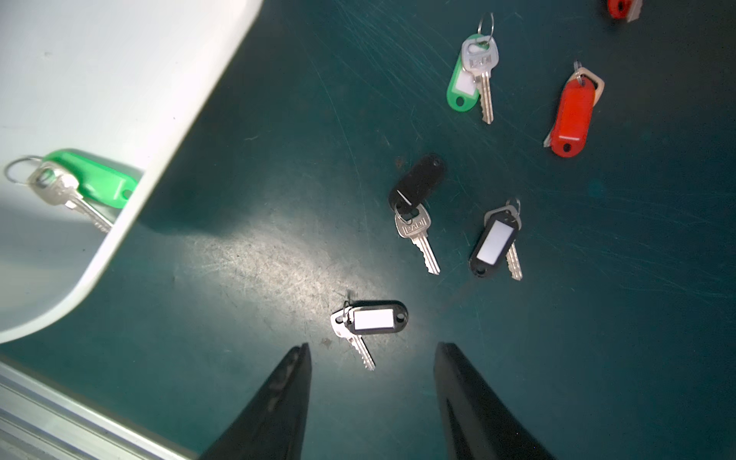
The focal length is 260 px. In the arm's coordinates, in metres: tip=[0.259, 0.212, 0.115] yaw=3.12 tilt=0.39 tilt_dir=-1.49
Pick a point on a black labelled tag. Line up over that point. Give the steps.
Black labelled tag: pixel (374, 320)
Going straight down, the gripper lands at: (378, 284)
Error right in the image ≈ -0.003 m
Error up in the image ≈ -0.026 m
Image right, in the arm's axes = (cos(yaw), sin(yaw)) = (cos(3.12), sin(3.12)) = (-1.000, 0.022)
Image up, in the arm's axes = (-sin(yaw), cos(yaw)) = (-0.022, -1.000)
Move = error right · image right + error up · image up = -0.003 · (-1.000, 0.022) + (-0.026) · (-0.022, -1.000) = (0.004, 0.026) m
Goal = tip + move = (0.259, 0.212) + (0.004, 0.026) = (0.263, 0.238) m
Length of the move = √(0.004² + 0.026²) = 0.026 m
Already lined up (within 0.02 m)? 0.026 ≥ 0.02, so no
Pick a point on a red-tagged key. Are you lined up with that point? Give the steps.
Red-tagged key: pixel (573, 115)
Going straight down, the gripper lands at: (378, 284)
Error right in the image ≈ 0.132 m
Error up in the image ≈ 0.115 m
Image right, in the arm's axes = (cos(yaw), sin(yaw)) = (cos(3.12), sin(3.12)) = (-1.000, 0.022)
Image up, in the arm's axes = (-sin(yaw), cos(yaw)) = (-0.022, -1.000)
Move = error right · image right + error up · image up = 0.132 · (-1.000, 0.022) + 0.115 · (-0.022, -1.000) = (-0.135, -0.112) m
Goal = tip + move = (0.259, 0.212) + (-0.135, -0.112) = (0.124, 0.100) m
Length of the move = √((-0.135)² + (-0.112)²) = 0.175 m
Lined up (within 0.02 m)? 0.175 ≥ 0.02, so no
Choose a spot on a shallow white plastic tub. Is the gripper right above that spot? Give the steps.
Shallow white plastic tub: pixel (100, 59)
Going straight down, the gripper lands at: (378, 284)
Error right in the image ≈ -0.187 m
Error up in the image ≈ 0.146 m
Image right, in the arm's axes = (cos(yaw), sin(yaw)) = (cos(3.12), sin(3.12)) = (-1.000, 0.022)
Image up, in the arm's axes = (-sin(yaw), cos(yaw)) = (-0.022, -1.000)
Move = error right · image right + error up · image up = -0.187 · (-1.000, 0.022) + 0.146 · (-0.022, -1.000) = (0.184, -0.150) m
Goal = tip + move = (0.259, 0.212) + (0.184, -0.150) = (0.443, 0.062) m
Length of the move = √(0.184² + (-0.150)²) = 0.237 m
Lined up (within 0.02 m)? 0.237 ≥ 0.02, so no
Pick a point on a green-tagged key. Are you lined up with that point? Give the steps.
Green-tagged key: pixel (468, 78)
Going straight down, the gripper lands at: (378, 284)
Error right in the image ≈ 0.061 m
Error up in the image ≈ 0.140 m
Image right, in the arm's axes = (cos(yaw), sin(yaw)) = (cos(3.12), sin(3.12)) = (-1.000, 0.022)
Image up, in the arm's axes = (-sin(yaw), cos(yaw)) = (-0.022, -1.000)
Move = error right · image right + error up · image up = 0.061 · (-1.000, 0.022) + 0.140 · (-0.022, -1.000) = (-0.064, -0.139) m
Goal = tip + move = (0.259, 0.212) + (-0.064, -0.139) = (0.195, 0.073) m
Length of the move = √((-0.064)² + (-0.139)²) = 0.153 m
Lined up (within 0.02 m)? 0.153 ≥ 0.02, so no
